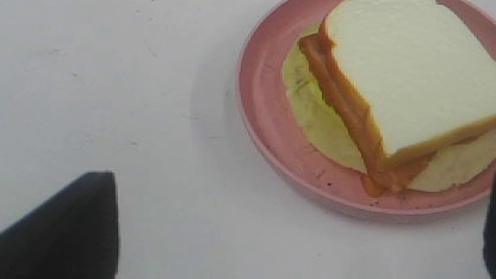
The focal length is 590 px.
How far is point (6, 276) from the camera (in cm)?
7.9
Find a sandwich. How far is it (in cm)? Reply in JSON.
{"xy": [391, 72], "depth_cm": 39.1}
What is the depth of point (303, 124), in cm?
40.3
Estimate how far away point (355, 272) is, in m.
0.360
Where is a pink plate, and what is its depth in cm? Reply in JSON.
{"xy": [333, 185], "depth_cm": 38.9}
